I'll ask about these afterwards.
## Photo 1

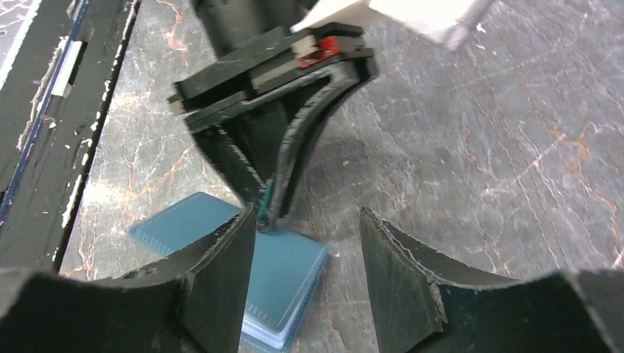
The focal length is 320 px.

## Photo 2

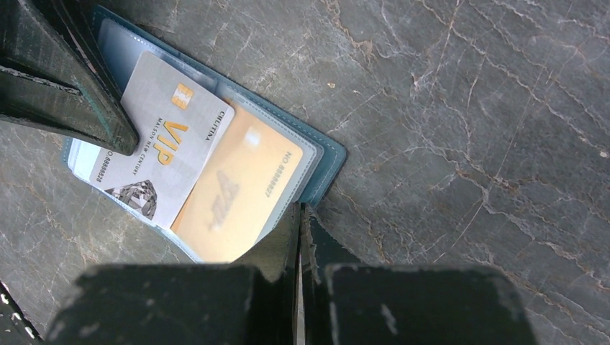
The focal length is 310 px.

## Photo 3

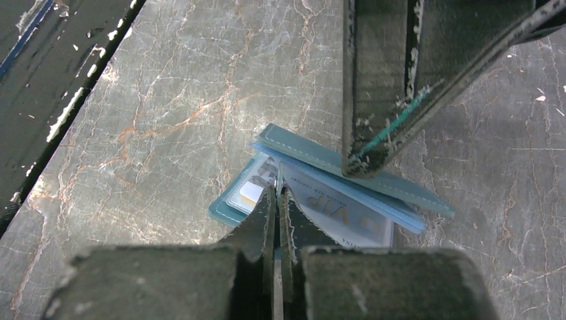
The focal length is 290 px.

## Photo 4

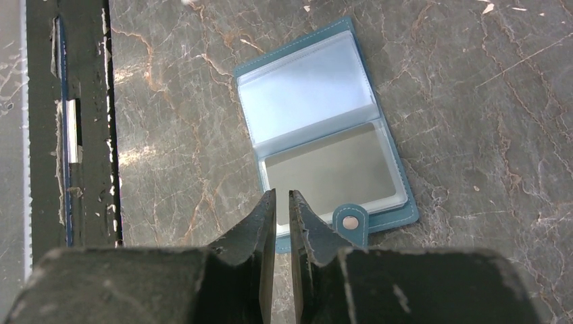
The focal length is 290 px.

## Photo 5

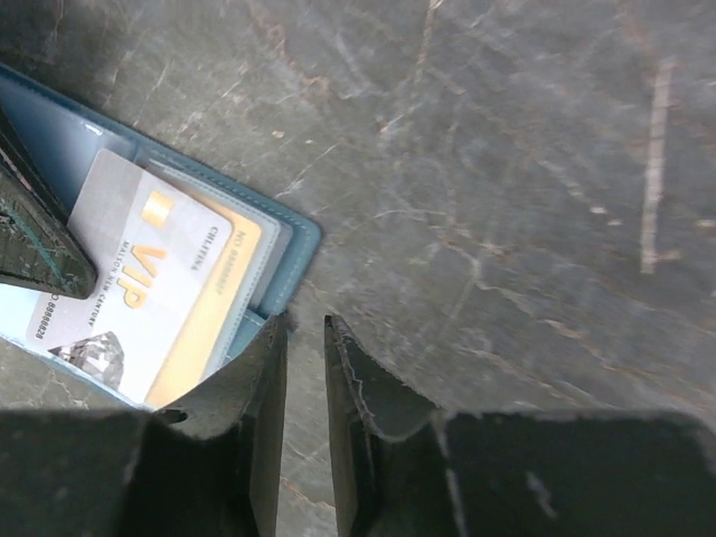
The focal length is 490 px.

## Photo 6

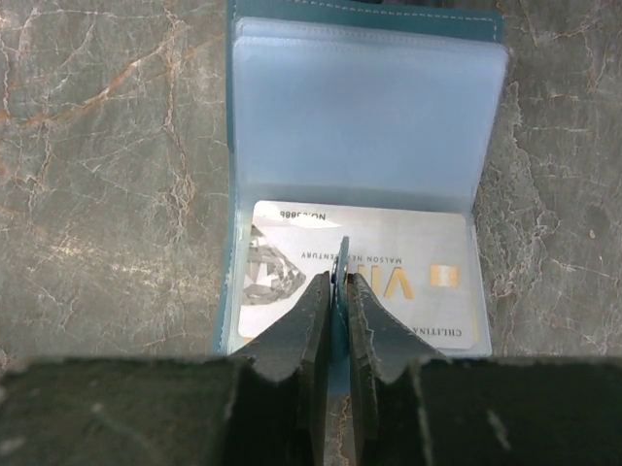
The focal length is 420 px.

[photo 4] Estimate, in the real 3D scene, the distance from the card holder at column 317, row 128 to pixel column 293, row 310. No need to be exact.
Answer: 138 mm
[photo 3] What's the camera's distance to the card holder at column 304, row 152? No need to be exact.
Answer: Roughly 138 mm from the viewpoint.
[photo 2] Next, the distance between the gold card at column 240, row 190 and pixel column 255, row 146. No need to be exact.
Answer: Looks like 24 mm.
